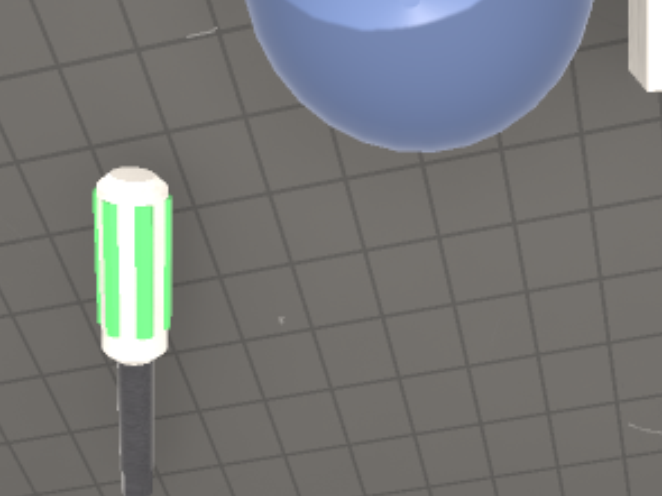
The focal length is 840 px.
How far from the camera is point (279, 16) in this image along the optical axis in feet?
0.49

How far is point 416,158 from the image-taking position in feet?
0.70

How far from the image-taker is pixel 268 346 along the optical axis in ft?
0.80

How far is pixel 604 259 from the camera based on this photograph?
217mm

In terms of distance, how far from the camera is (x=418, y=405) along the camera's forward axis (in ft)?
0.80

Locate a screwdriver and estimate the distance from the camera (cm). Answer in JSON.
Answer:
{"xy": [133, 304], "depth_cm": 22.3}

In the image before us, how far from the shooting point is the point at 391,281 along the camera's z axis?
22.9cm

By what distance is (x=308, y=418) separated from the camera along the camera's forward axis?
25.0 cm
